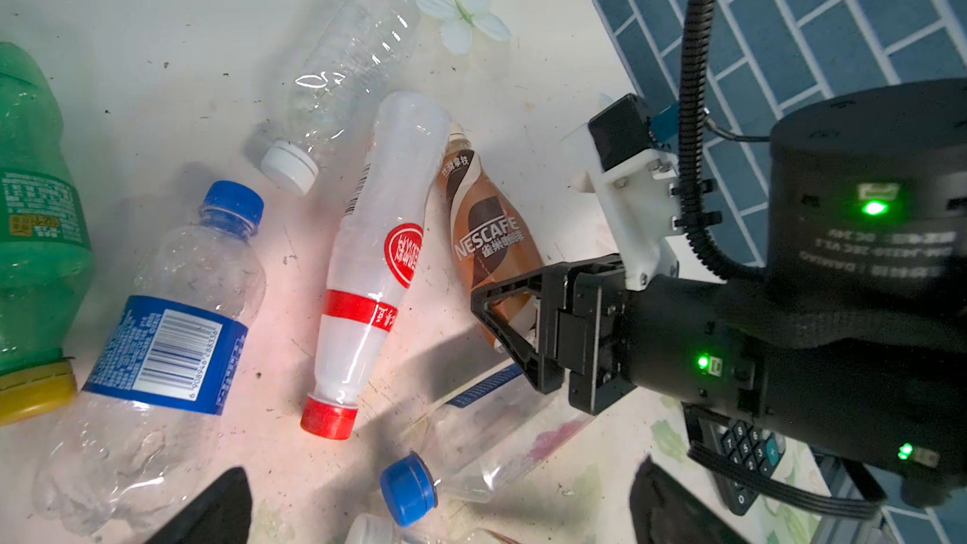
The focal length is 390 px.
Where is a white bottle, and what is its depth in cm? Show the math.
Location: (378, 243)
Edge pixels: (332, 254), (412, 277)
Apparent size = √((412 − 332)² + (277 − 254)²) = 83 px
Actual size ≈ 5.1 cm
Depth = focal length × actual size ÷ apparent size = 390 × 5.1 ÷ 83 = 24.0 cm
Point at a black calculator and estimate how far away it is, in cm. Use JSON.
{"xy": [752, 447], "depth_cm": 38.3}
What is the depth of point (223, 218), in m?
0.22
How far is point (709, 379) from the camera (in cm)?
16.5
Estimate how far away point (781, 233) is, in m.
0.13
